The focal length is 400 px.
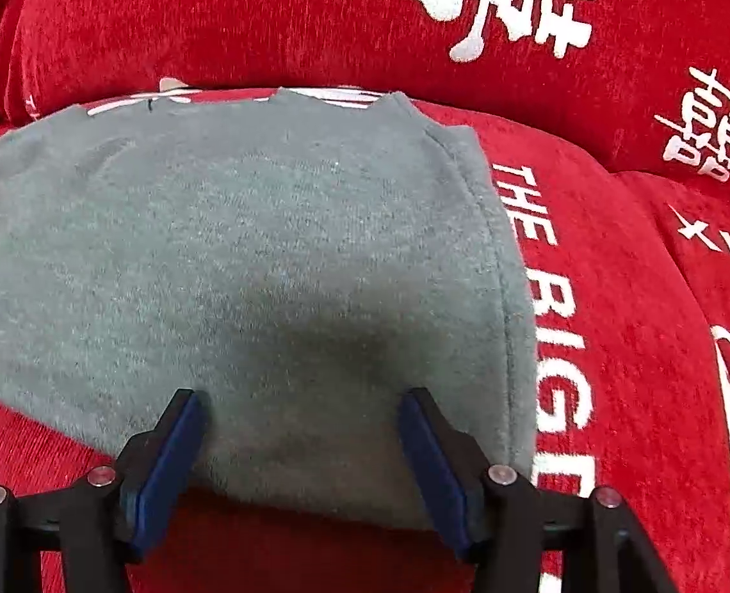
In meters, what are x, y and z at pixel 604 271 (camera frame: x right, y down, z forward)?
(0.141, -0.014, 0.200)

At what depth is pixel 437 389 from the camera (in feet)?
0.39

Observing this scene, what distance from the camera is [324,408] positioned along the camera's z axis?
115 mm

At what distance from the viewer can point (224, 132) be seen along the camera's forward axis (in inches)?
8.75

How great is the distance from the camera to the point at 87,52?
30.3 centimetres

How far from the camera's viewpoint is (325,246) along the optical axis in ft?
0.48

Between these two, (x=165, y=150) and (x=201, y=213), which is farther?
(x=165, y=150)

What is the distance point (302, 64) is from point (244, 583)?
40.2 cm

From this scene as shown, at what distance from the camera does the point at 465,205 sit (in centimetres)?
16.9

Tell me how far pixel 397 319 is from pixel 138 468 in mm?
91

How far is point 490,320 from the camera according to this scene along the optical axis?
0.427 feet

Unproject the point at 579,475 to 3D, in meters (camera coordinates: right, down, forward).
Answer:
(0.082, 0.064, 0.120)

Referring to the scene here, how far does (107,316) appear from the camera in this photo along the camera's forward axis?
0.12m

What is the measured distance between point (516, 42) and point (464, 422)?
0.35m

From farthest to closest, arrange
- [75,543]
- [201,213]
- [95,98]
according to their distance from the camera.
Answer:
1. [95,98]
2. [201,213]
3. [75,543]

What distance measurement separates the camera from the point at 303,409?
0.11m

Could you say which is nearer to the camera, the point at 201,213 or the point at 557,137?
the point at 201,213

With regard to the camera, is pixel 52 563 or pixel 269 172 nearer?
pixel 52 563

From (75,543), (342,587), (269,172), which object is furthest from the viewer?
(269,172)

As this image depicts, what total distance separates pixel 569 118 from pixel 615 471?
365 millimetres

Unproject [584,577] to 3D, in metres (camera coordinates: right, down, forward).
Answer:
(0.047, 0.055, 0.054)

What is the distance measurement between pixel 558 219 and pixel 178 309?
0.22 m

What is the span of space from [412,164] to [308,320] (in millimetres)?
110
